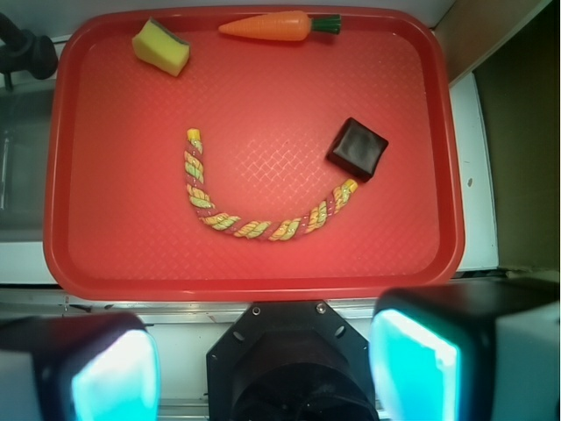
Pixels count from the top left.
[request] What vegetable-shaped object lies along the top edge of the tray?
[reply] A carrot
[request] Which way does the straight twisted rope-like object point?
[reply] It isn't straight; it's curved.
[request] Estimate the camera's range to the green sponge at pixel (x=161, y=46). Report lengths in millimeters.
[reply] 268 millimetres, roughly.
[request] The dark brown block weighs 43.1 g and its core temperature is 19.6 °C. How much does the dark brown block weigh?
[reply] The dark brown block weighs 43.1 g.
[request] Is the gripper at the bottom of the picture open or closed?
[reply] Open
